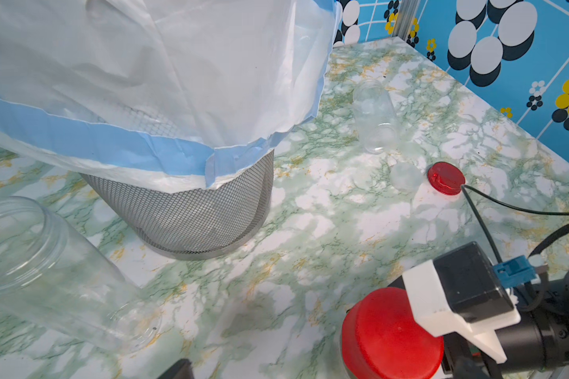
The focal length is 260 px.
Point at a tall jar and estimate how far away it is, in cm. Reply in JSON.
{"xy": [8, 252], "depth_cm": 14.3}
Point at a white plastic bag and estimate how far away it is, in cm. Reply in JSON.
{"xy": [153, 94], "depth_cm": 14.6}
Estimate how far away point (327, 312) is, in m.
0.324
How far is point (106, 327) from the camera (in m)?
0.219
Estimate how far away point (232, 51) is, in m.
0.155
